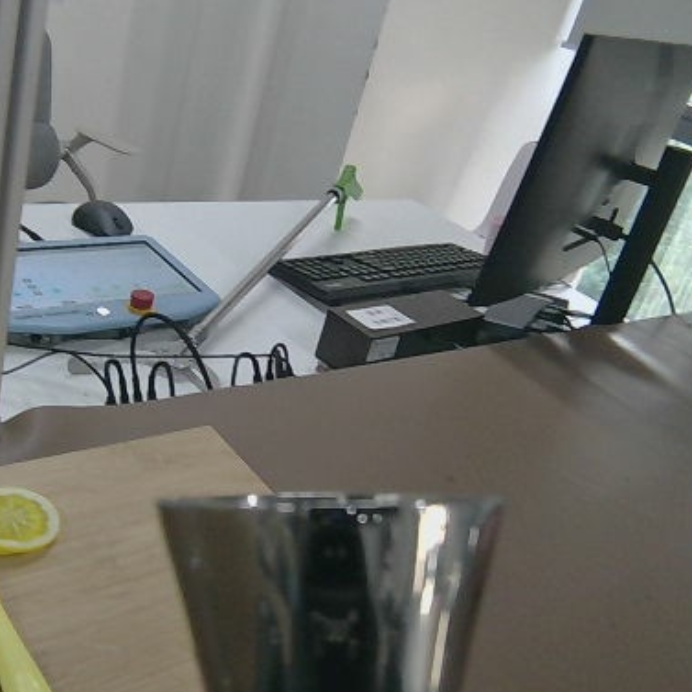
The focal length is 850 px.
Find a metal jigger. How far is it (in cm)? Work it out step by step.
Pixel: (331, 604)
Edges: (193, 636), (468, 636)
Apparent span = 468 − 193 = 275 px
Real span ≈ 4.2 cm
Depth = focal length × real span / apparent span = 850 × 4.2 / 275 = 13.0 cm
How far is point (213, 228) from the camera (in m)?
1.418
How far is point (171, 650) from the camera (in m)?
0.475
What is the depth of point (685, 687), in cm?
55.8
